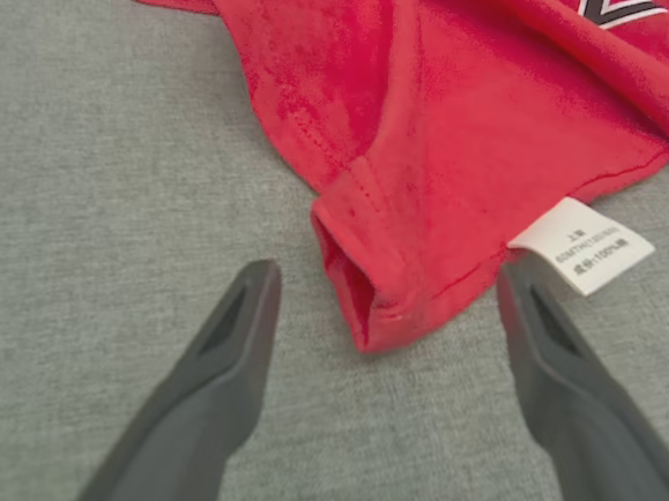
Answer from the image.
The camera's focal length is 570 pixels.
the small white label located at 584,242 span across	28 mm
